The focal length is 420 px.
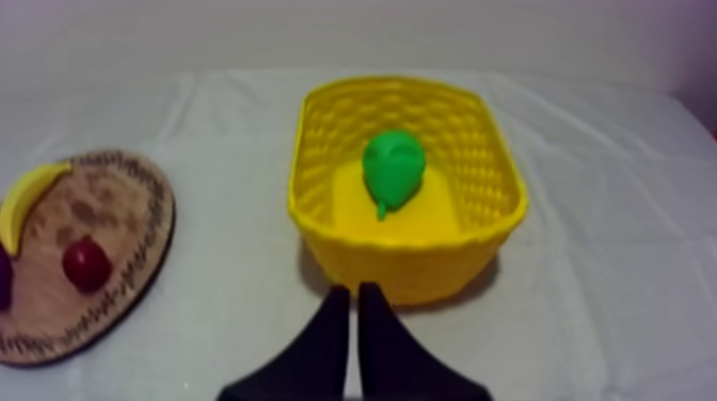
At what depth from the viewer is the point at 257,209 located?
413 mm

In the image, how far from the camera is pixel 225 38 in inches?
23.14

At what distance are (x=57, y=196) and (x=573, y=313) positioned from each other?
0.593 meters

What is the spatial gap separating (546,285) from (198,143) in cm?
42.9

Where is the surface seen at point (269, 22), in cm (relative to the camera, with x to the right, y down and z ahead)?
(-15.3, -27.3, 57.6)

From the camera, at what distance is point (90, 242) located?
32.5 centimetres

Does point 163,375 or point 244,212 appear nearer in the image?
point 163,375

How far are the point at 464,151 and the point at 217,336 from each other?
295mm

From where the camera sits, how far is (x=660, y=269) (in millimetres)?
369

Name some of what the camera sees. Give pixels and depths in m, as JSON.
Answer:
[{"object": "yellow basket", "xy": [325, 128], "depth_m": 0.408}, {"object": "round wooden board", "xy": [123, 229], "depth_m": 0.383}, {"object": "banana", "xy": [24, 197], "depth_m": 0.377}, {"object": "green pear", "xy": [393, 167], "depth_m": 0.397}, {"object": "small red fruit", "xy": [86, 263], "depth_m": 0.311}]

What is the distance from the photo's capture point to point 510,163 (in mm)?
324

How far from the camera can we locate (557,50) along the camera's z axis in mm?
618

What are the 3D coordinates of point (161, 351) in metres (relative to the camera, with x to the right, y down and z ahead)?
(-0.171, 0.123, 0.294)

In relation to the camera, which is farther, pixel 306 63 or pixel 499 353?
pixel 306 63

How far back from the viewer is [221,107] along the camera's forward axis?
21.53 inches

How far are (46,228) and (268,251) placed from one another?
286mm

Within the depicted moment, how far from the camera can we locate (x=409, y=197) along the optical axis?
0.416 meters

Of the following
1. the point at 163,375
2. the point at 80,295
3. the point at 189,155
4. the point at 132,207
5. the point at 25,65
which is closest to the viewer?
the point at 163,375
